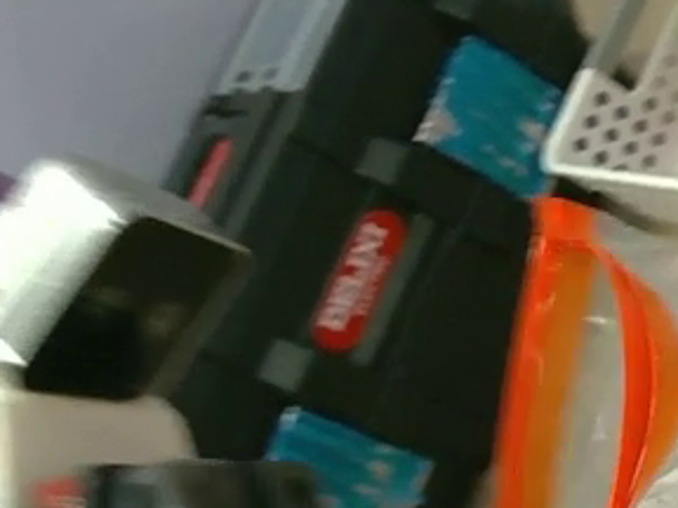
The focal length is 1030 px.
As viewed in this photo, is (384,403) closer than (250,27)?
Yes

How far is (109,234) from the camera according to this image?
210 millimetres

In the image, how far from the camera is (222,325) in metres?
0.543

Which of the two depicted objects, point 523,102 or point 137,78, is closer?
point 523,102

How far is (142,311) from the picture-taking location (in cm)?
22.5

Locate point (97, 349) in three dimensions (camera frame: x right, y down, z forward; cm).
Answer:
(-4.6, 1.9, 22.1)

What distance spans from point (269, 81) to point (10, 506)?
425 mm

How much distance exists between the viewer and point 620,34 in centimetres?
56.2

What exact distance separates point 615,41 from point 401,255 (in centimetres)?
17.0

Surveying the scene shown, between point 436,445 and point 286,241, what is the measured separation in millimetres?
142

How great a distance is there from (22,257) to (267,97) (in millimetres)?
388

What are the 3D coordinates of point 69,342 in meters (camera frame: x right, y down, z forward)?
(-0.050, 0.017, 0.215)

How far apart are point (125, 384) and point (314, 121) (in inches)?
13.23

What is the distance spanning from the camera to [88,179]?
21.9cm

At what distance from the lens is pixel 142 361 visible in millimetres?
231

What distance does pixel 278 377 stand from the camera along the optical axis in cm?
54.2

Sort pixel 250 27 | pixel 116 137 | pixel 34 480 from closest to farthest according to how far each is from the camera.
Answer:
pixel 34 480 → pixel 250 27 → pixel 116 137

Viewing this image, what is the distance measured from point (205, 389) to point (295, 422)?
4.7 centimetres

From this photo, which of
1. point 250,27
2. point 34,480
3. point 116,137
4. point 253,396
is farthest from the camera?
point 116,137

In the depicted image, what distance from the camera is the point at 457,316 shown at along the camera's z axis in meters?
0.580

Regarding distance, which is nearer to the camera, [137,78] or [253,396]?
[253,396]

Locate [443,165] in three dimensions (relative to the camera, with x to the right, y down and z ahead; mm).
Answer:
(57, -48, 559)

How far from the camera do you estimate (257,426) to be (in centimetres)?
54.7
